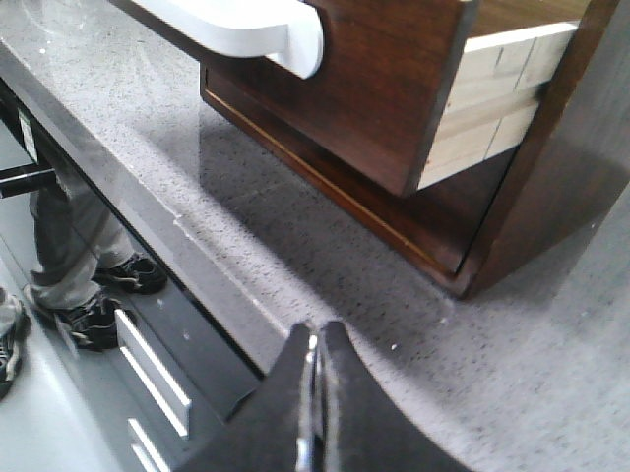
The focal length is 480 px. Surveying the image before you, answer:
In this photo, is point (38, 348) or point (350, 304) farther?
point (38, 348)

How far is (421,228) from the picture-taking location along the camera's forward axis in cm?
32.7

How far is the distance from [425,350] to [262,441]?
232 millimetres

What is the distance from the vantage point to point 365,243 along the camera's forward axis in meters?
0.36

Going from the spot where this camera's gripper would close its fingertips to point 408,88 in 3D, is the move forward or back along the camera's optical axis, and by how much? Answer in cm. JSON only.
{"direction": "forward", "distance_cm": 6.5}

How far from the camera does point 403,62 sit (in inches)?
7.04

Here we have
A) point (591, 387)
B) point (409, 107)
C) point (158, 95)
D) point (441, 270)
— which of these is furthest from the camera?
point (158, 95)

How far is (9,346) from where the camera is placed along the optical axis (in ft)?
3.74

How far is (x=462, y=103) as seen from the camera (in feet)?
0.63

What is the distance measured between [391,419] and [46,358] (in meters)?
1.28

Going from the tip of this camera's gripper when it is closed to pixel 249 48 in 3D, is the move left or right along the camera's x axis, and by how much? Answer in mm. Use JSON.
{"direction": "left", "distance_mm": 30}

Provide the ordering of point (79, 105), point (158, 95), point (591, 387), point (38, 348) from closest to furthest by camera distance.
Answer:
point (591, 387)
point (79, 105)
point (158, 95)
point (38, 348)

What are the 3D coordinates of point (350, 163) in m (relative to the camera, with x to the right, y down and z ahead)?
(0.015, -0.028, 0.218)

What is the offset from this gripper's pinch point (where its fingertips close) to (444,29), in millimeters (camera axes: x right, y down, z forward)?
(41, -98, 45)

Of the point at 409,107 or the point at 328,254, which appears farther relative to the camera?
the point at 328,254

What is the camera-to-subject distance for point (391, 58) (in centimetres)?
18.2

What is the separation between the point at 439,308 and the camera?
314mm

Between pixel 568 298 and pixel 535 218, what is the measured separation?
7.4cm

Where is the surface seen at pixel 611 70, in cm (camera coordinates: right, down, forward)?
(15.2, -8.1, 25.2)

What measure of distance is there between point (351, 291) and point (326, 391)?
0.23 metres

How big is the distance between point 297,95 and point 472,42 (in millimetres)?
84

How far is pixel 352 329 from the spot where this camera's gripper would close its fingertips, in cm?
17.4

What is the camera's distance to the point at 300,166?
16.01 inches

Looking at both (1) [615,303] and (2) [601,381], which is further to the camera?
(1) [615,303]

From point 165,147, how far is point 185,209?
9.3 centimetres

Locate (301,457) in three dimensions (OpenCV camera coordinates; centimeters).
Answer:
(-0.2, 3.0, 6.4)

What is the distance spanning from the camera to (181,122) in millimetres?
458
